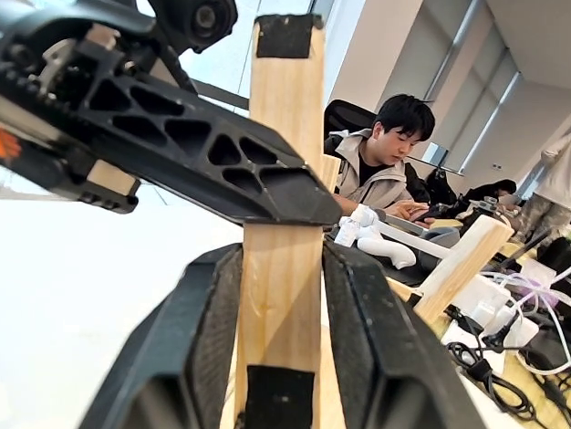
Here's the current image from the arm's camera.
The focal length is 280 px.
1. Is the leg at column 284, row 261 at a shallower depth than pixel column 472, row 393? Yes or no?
Yes
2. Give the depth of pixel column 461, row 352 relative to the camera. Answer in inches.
The camera is 17.0 inches from pixel column 461, row 352.
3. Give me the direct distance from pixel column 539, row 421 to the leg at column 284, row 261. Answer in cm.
Looks like 54.3 centimeters.
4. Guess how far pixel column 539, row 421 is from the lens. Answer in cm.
Its depth is about 37.4 centimeters.
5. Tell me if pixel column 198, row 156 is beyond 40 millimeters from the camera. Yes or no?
Yes
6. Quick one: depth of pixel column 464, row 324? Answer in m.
About 0.488 meters from the camera.
